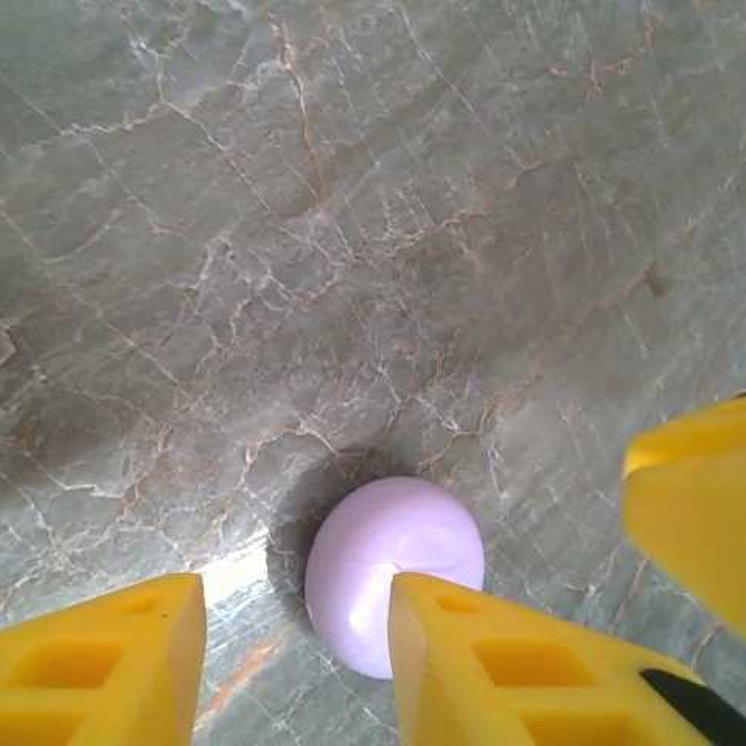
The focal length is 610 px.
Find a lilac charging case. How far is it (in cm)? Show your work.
Location: (397, 524)
Edge pixels: (319, 635), (456, 501)
Apparent size = √((456 − 319)² + (635 − 501)²) = 192 px
Actual size ≈ 4.6 cm
Distance = focal length × actual size ÷ apparent size = 610 × 4.6 ÷ 192 = 14.6 cm
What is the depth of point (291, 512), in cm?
15.1
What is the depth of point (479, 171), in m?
0.171
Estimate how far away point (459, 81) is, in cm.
16.5
